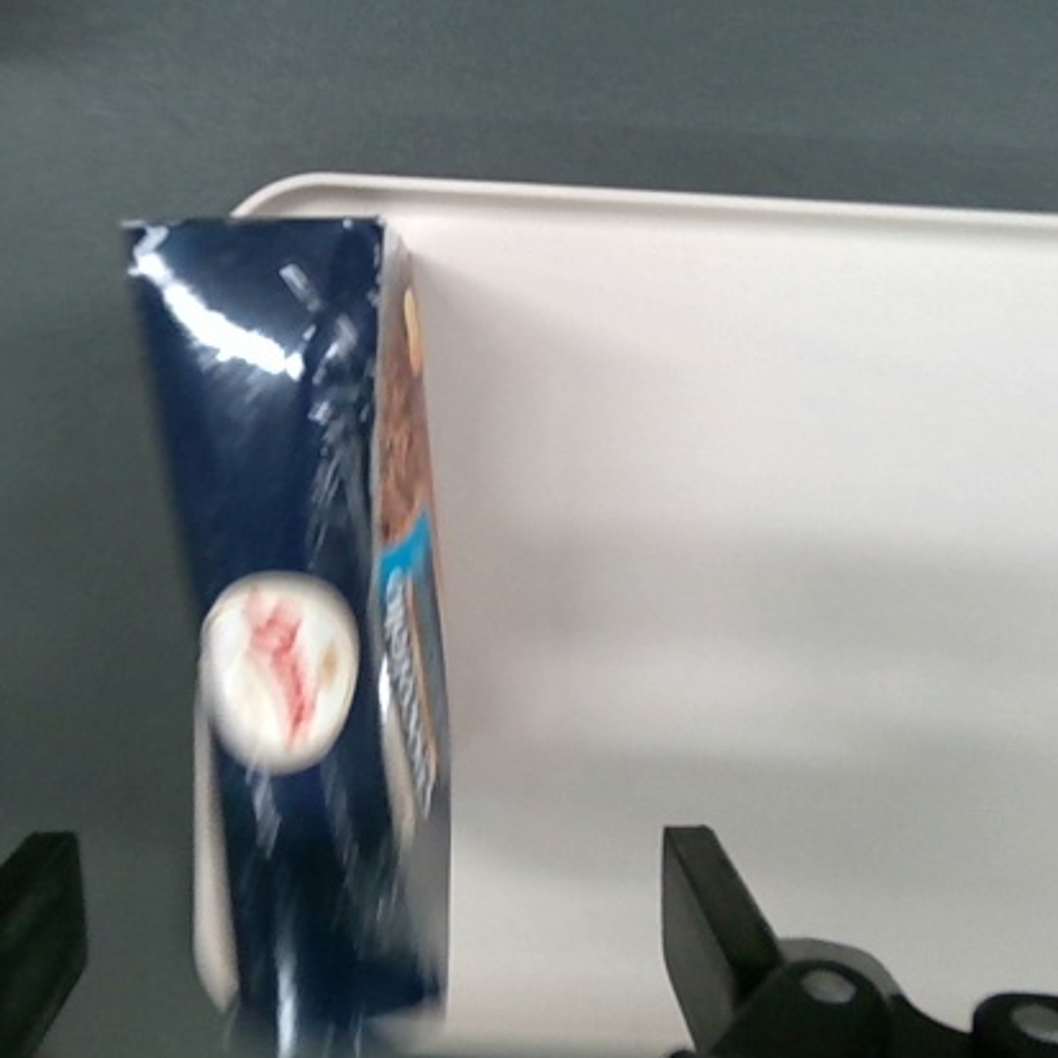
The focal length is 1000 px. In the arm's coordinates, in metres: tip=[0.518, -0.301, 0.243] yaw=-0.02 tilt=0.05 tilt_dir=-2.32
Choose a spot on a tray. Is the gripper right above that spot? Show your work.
Tray: at (844, 511)
Going straight down, the gripper lands at: (376, 767)
Error right in the image ≈ 0.129 m
Error up in the image ≈ 0.026 m
Image right, in the arm's axes = (cos(yaw), sin(yaw)) = (cos(-0.02), sin(-0.02)) = (1.000, -0.020)
Image up, in the arm's axes = (-sin(yaw), cos(yaw)) = (0.020, 1.000)
Move = error right × image right + error up × image up = 0.129 × (1.000, -0.020) + 0.026 × (0.020, 1.000) = (0.130, 0.023) m
New position = tip + move = (0.518, -0.301) + (0.130, 0.023) = (0.648, -0.278) m
Length of the move = √(0.130² + 0.023²) = 0.132 m
Lined up (within 0.02 m)? 0.132 ≥ 0.02, so no
